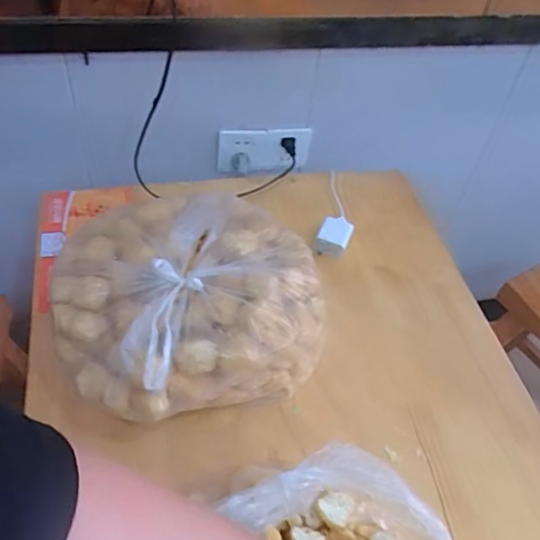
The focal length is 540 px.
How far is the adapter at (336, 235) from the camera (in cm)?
79.9
